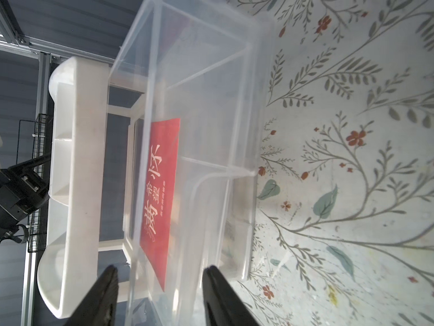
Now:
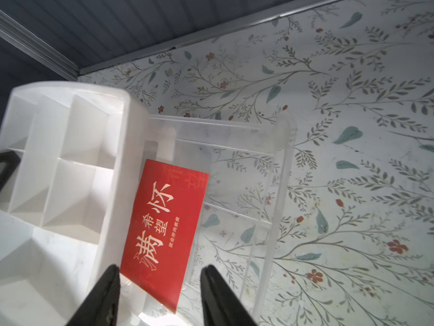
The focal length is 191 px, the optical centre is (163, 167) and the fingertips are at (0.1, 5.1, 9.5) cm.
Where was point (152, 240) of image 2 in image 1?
[152, 209]
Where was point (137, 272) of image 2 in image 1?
[146, 244]
